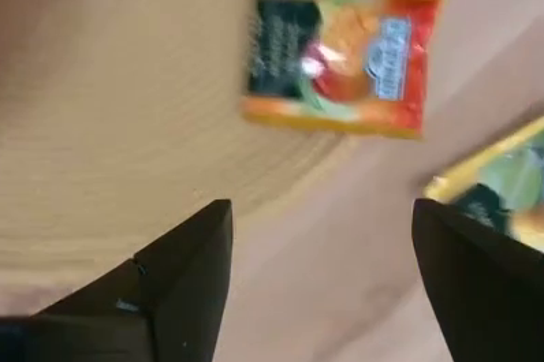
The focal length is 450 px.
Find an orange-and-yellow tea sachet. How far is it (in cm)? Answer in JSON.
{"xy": [338, 63], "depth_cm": 18.6}
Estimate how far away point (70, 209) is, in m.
0.192
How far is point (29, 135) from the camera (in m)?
0.189
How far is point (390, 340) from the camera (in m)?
0.205
